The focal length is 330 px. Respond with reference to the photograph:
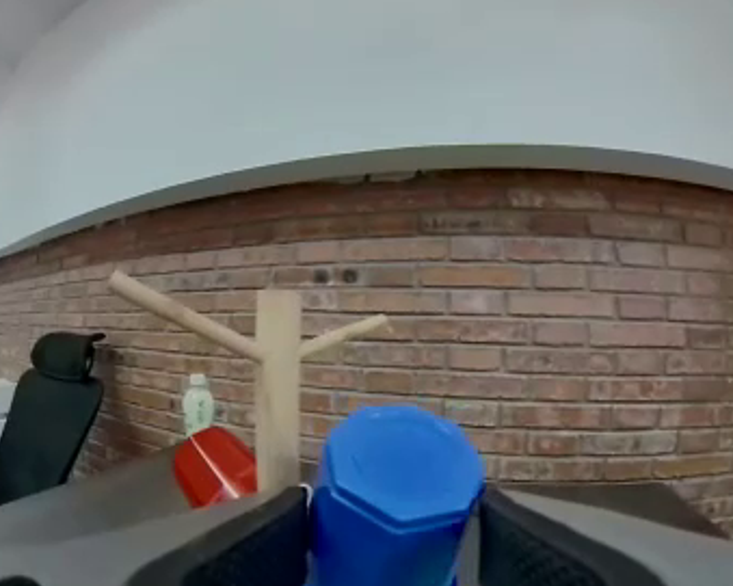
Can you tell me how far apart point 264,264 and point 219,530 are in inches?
31.55

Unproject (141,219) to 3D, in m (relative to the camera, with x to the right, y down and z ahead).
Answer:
(-0.759, -0.263, 0.989)

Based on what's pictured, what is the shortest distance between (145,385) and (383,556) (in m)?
1.106

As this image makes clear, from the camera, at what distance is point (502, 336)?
0.641 metres

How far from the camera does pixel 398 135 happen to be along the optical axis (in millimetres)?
614

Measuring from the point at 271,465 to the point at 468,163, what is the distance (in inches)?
26.03

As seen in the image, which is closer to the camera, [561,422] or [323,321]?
[561,422]

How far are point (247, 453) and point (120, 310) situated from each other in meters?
1.095

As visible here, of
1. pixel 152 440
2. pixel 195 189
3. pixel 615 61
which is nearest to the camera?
pixel 615 61

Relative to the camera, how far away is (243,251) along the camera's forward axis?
2.770ft

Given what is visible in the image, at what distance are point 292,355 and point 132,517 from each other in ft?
1.826

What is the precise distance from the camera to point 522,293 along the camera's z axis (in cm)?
64.1

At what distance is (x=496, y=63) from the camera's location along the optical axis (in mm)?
577

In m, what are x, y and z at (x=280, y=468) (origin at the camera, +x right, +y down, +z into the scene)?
(-0.042, 0.083, 0.139)

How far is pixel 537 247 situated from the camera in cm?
64.4

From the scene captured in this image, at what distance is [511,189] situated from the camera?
0.674m

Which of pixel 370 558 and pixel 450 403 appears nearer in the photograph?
pixel 370 558

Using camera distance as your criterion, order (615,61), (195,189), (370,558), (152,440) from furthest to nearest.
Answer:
(152,440), (195,189), (615,61), (370,558)

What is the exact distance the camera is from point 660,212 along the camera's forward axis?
0.572m

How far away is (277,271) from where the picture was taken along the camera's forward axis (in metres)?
0.807

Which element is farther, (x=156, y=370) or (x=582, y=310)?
(x=156, y=370)

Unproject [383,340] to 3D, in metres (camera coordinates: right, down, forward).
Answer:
(0.038, 0.104, 0.709)

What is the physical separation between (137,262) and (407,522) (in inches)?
47.03
